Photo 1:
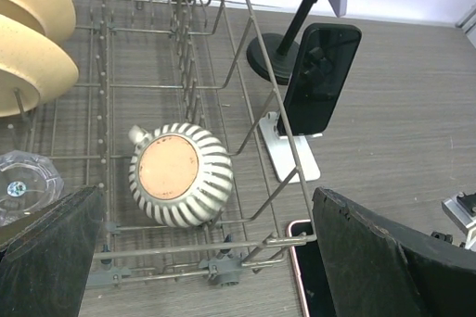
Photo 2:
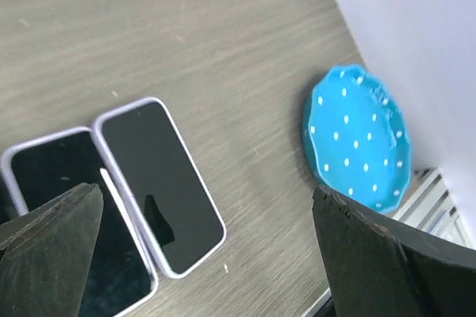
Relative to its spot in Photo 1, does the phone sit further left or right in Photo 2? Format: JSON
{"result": "left"}
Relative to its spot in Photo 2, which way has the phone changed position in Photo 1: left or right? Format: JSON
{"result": "right"}
